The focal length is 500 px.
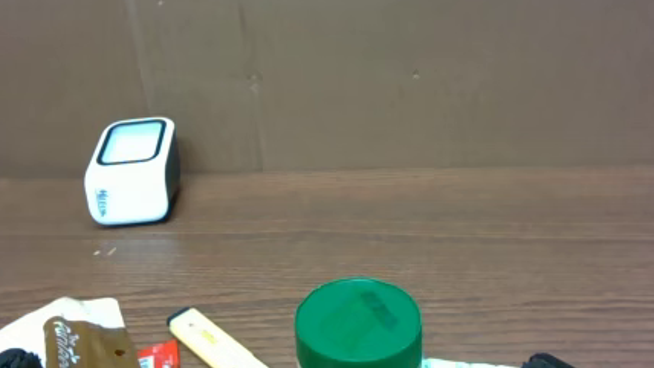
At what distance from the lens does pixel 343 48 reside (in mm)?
578

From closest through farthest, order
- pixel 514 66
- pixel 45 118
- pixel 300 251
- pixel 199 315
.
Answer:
pixel 199 315 < pixel 300 251 < pixel 514 66 < pixel 45 118

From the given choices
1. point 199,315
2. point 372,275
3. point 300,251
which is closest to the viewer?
point 199,315

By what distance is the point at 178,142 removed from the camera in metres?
0.652

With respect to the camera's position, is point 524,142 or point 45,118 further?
point 45,118

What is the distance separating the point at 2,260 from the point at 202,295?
9.49 inches

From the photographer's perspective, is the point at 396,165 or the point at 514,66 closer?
the point at 514,66

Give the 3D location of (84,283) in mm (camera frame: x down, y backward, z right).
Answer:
(93, -440, -226)

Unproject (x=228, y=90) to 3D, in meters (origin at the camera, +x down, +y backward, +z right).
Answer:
(-0.116, -0.615, -0.124)

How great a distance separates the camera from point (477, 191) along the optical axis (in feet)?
1.827

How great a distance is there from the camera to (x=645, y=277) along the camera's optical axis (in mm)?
407

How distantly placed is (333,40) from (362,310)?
0.393 meters

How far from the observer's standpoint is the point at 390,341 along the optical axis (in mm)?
237

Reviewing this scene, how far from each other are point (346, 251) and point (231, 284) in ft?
0.365

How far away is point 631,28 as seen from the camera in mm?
539

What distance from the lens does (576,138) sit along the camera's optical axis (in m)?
0.592

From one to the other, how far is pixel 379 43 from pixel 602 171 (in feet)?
0.949

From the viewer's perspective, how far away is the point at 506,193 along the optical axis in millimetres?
553

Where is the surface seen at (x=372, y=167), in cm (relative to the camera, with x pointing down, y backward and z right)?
(-2.1, -63.5, 5.5)

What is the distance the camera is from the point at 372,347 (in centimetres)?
23.3

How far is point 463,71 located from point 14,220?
0.558 metres

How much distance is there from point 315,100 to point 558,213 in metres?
0.292
